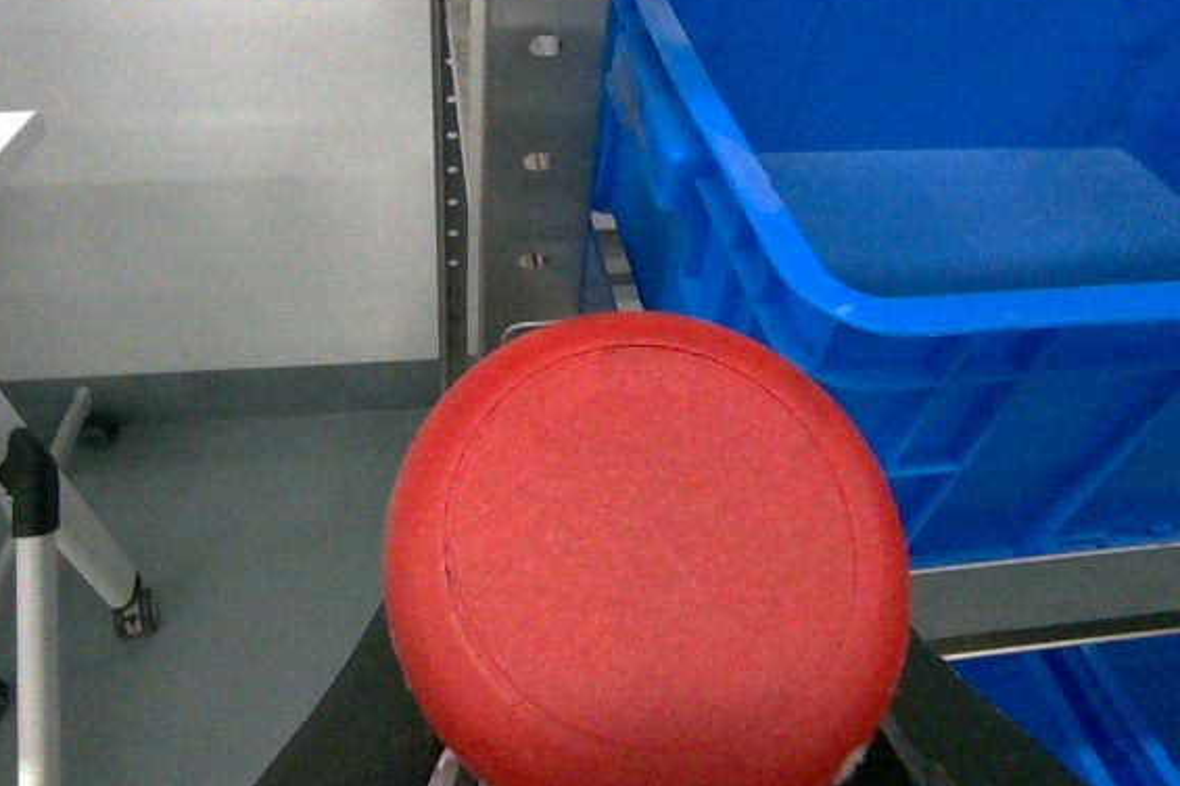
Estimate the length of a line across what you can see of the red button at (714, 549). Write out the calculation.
Actual size ≈ 3.7 cm
Opposite edges: (385, 549), (905, 549)
Size in pixels = 905 − 385 = 520 px
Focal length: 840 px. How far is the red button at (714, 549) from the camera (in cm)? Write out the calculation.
Depth = focal length × actual size ÷ size in pixels = 840 × 3.7 ÷ 520 = 6.0 cm
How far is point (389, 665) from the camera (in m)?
0.068
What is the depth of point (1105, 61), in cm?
57.1
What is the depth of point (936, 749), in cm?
6.3
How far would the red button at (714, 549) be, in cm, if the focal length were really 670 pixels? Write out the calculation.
Depth = focal length × actual size ÷ size in pixels = 670 × 3.7 ÷ 520 = 4.8 cm
